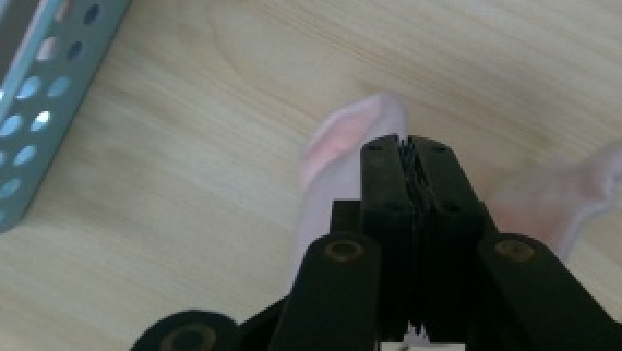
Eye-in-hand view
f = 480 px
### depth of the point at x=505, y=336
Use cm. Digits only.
6

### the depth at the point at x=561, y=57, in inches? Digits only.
7

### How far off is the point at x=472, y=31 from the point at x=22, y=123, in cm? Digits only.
17

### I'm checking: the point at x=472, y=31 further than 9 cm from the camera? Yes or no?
yes

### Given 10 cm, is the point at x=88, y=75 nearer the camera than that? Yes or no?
no

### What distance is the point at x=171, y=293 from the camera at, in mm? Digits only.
219

